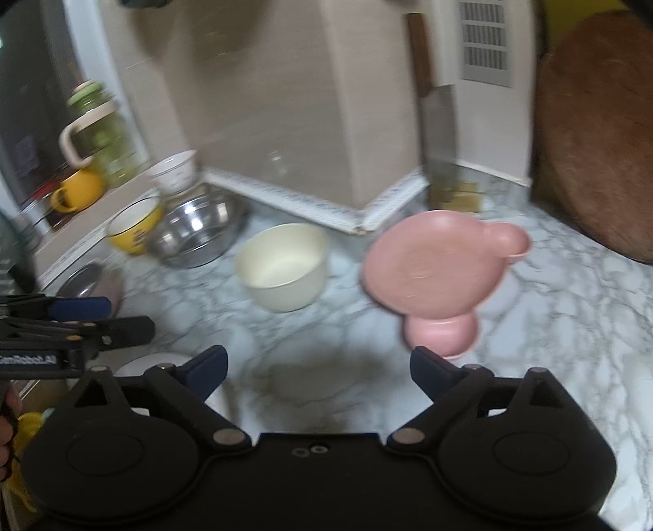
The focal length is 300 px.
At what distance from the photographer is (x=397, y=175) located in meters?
0.384

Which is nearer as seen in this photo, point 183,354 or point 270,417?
point 270,417

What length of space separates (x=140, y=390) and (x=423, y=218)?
395mm

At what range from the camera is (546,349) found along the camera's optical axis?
0.827 feet

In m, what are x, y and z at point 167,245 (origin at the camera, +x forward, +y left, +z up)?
(0.494, 0.275, 0.058)

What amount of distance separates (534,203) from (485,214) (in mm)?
118

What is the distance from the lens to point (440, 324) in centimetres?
28.6

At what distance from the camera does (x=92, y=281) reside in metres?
0.424

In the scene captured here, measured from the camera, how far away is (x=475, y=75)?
0.332m

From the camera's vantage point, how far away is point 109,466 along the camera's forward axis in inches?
1.50

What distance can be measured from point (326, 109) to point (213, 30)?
228 mm

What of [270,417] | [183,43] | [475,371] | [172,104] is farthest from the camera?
[172,104]

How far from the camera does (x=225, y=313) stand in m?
0.377

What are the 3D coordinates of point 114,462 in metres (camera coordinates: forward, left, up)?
(0.040, 0.039, -0.035)

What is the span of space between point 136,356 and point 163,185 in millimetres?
333

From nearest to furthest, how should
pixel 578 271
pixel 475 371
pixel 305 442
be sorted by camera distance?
pixel 305 442 < pixel 475 371 < pixel 578 271

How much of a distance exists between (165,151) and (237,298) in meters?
0.432

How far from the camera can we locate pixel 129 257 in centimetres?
54.2

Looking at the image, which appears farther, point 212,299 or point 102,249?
point 102,249

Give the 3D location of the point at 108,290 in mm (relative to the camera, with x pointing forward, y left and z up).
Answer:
(395, 335, -20)

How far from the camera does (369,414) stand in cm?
25.4

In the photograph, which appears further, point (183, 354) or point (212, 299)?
point (212, 299)

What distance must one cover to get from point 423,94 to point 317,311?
1.013ft
